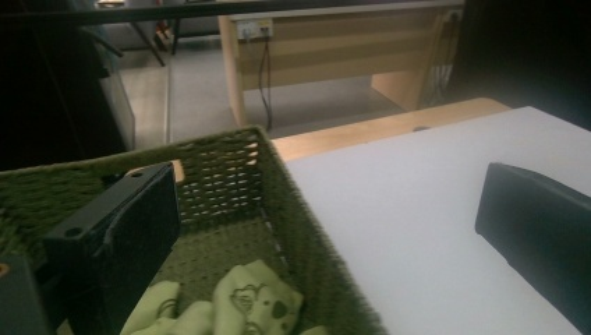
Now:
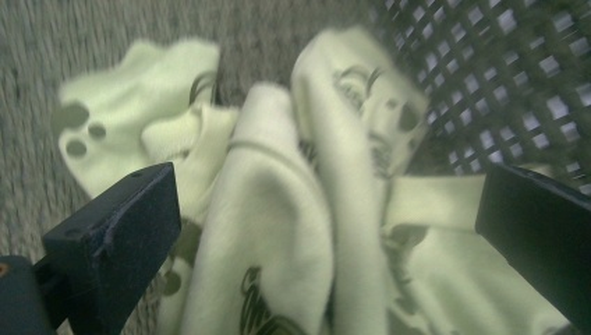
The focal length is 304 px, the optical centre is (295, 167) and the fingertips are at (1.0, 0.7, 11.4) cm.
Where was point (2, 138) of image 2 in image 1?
out of view
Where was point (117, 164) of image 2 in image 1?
out of view
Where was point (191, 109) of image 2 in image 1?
[156, 322]
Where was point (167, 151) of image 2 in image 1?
out of view
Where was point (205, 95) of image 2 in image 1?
[166, 312]
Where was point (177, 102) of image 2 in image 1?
[148, 319]
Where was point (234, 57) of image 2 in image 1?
[189, 288]
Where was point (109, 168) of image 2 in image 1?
out of view
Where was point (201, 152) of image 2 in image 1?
out of view
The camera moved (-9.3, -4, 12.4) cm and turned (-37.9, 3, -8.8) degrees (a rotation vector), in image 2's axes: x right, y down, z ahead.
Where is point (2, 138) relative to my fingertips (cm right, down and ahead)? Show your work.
In image 1: out of view, so can't triangulate
Depth by eye ~ 16.9 cm
Right of the camera ~ -16.5 cm
Down from the camera ~ -1.6 cm
Offset = (right, down, depth) - fingertips = (-16.5, -1.6, 16.9) - (1.0, 0.7, 11.4) = (-17.5, -2.3, 5.5) cm
Is that point where the fingertips would close? no
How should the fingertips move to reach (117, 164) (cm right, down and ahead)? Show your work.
In image 1: out of view, so can't triangulate
Depth by eye ~ 16.4 cm
Right of the camera = (x - centre x) * depth / focal length = (117 - 295) * 16.4 / 304 = -9.6 cm
Down from the camera = (y - centre y) * depth / focal length = (164 - 167) * 16.4 / 304 = -0.2 cm
Offset = (right, down, depth) - fingertips = (-9.6, -0.2, 16.4) - (1.0, 0.7, 11.4) = (-10.6, -0.9, 5.0) cm
Is that point where the fingertips would close? no
